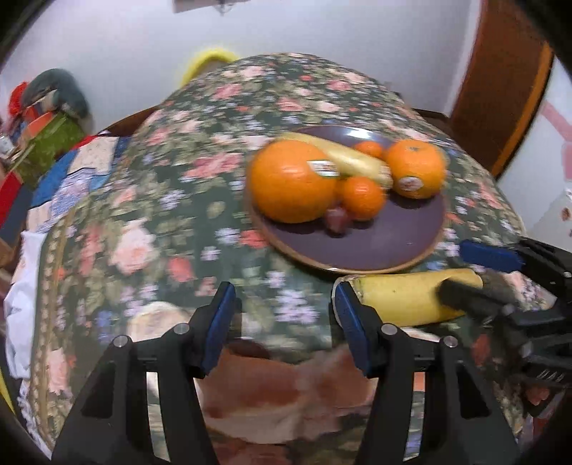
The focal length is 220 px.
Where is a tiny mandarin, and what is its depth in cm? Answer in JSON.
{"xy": [362, 194], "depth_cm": 15.7}
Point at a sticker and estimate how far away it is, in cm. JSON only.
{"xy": [410, 183], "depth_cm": 16.3}
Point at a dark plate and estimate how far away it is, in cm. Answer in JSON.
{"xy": [404, 233], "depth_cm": 16.8}
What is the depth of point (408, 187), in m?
0.17
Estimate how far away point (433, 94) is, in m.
1.43
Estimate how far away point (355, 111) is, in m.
0.34
